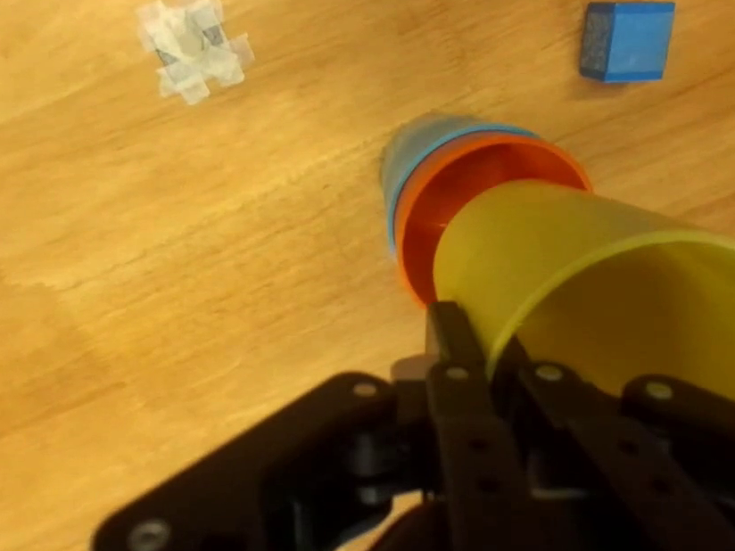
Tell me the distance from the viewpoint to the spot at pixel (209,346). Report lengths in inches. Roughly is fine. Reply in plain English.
Roughly 15 inches from the viewpoint.

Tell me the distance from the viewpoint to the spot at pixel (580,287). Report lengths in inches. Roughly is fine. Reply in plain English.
Roughly 9 inches from the viewpoint.

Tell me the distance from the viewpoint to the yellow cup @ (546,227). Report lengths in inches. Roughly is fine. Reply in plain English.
Roughly 6 inches from the viewpoint.

